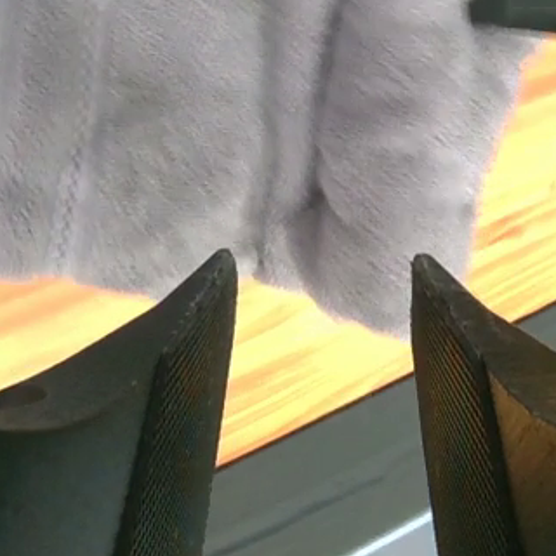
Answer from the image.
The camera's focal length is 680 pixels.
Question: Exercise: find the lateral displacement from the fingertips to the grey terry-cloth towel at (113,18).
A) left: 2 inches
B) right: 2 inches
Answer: A)

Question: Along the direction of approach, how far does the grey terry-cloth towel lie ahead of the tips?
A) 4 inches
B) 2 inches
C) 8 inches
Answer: B)

